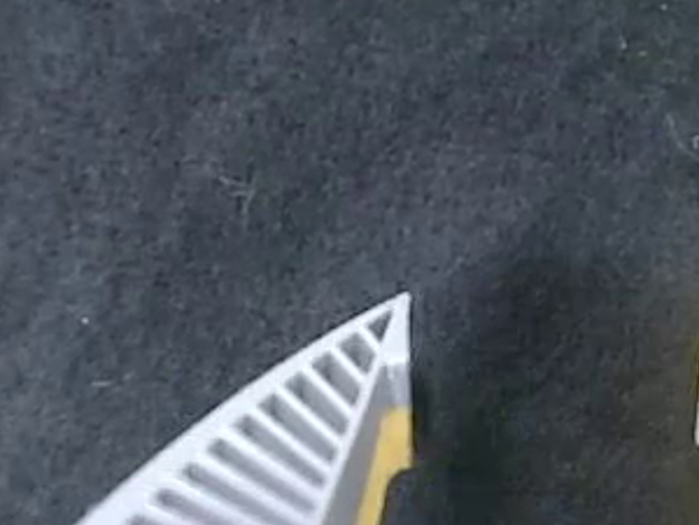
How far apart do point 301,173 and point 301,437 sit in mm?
54

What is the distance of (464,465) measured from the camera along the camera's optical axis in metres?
0.147

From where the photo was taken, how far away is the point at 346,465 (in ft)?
0.340

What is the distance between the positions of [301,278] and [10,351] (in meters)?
0.041

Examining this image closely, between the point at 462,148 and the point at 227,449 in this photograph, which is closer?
the point at 227,449

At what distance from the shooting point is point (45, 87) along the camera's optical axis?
157mm

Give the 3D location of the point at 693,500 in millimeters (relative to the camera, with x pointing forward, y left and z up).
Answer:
(142, -47, -33)

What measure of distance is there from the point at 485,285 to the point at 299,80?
0.131ft

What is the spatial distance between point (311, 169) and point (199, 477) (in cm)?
6.0

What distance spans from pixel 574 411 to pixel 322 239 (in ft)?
0.140

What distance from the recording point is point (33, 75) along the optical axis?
6.19 inches

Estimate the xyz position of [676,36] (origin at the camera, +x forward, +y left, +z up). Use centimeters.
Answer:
(14.6, -4.7, 3.3)

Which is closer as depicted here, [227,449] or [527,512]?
[227,449]

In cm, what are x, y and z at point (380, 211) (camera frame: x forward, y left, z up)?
(15.0, -0.4, 0.7)

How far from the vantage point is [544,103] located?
0.486 feet

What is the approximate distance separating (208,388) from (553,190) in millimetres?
55

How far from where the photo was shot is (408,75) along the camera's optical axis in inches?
5.93

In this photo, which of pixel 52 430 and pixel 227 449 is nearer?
pixel 227 449

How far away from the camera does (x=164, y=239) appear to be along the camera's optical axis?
6.05 inches

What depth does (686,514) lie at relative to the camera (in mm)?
143

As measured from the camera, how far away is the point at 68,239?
0.155 meters
